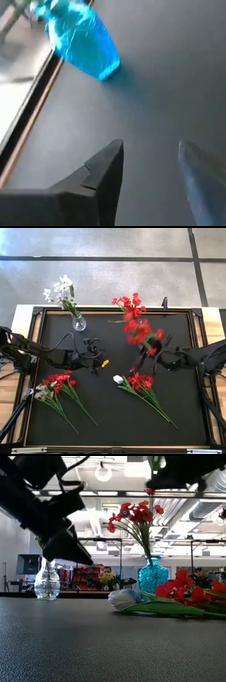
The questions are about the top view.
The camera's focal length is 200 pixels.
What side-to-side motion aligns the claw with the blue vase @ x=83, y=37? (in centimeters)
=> 7.6 to the left
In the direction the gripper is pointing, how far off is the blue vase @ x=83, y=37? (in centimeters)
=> 18.0
